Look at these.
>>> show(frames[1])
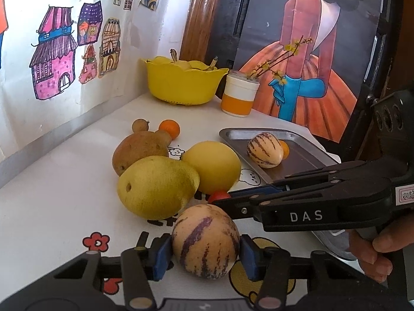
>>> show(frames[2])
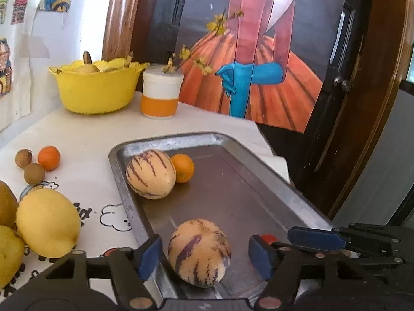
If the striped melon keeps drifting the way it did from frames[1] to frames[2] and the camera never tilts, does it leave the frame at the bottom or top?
bottom

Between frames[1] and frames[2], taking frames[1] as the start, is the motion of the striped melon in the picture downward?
yes

